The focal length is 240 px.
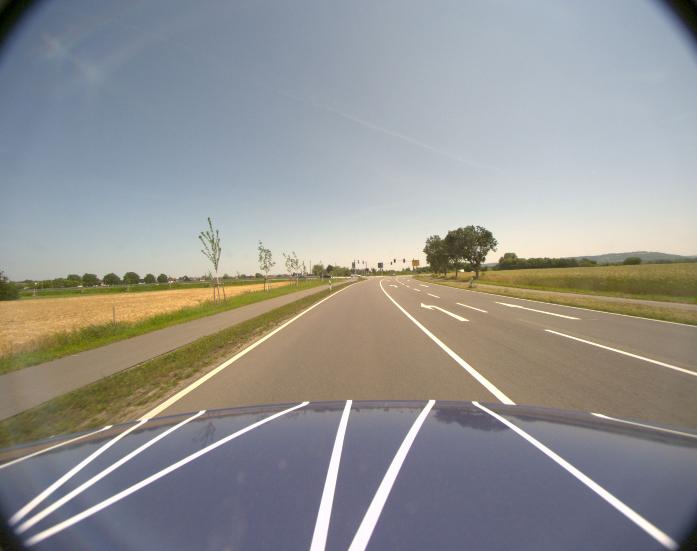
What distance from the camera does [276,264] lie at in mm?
28081

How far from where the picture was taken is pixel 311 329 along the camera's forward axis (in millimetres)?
7458

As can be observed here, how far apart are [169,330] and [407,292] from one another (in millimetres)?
16055

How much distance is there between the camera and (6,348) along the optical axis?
7309 mm

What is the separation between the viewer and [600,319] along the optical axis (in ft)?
27.0

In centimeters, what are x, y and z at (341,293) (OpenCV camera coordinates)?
(-70, 130, 2133)

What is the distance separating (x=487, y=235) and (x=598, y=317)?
117ft

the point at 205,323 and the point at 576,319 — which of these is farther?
the point at 205,323

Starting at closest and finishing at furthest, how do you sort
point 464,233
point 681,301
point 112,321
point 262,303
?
point 112,321 < point 681,301 < point 262,303 < point 464,233

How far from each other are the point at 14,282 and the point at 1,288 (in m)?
1.93

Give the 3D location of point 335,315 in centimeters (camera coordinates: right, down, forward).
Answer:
(-58, 153, 993)

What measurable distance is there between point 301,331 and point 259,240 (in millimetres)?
21858

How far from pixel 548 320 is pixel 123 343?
48.7 ft

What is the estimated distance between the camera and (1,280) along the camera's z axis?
49659 mm

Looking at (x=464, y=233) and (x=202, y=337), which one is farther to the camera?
(x=464, y=233)

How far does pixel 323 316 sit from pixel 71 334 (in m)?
9.11

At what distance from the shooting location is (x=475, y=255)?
43.4 meters

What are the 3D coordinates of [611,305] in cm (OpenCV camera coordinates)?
(1193, 124, 1117)

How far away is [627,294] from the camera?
15350 millimetres

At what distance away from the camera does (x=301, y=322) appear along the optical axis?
28.3 feet

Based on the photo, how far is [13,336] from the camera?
8978 millimetres

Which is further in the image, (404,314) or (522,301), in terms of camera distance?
(522,301)

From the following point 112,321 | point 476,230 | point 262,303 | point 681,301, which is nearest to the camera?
point 112,321
